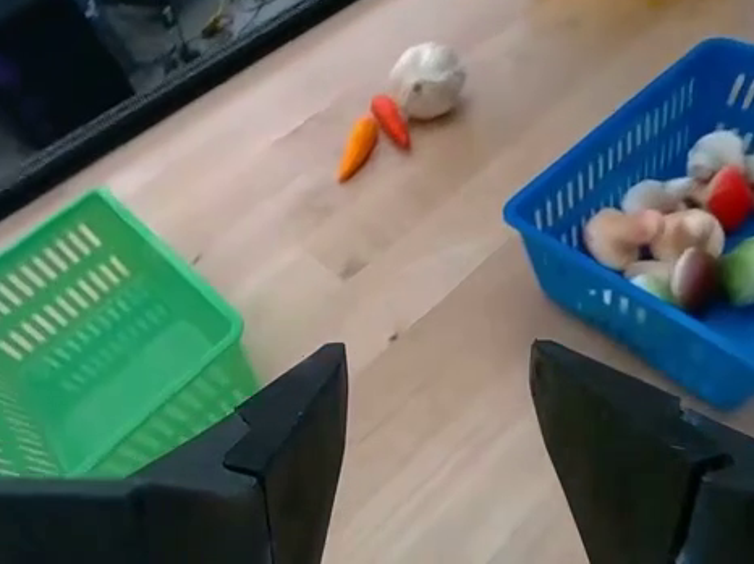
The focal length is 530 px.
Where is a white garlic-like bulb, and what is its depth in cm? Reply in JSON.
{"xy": [426, 76], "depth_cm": 32.2}
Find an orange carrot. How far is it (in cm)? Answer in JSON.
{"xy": [361, 141], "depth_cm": 33.4}
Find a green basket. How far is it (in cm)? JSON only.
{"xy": [78, 364], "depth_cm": 28.4}
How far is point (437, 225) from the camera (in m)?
0.290
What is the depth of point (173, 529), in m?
0.040
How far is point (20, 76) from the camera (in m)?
2.066
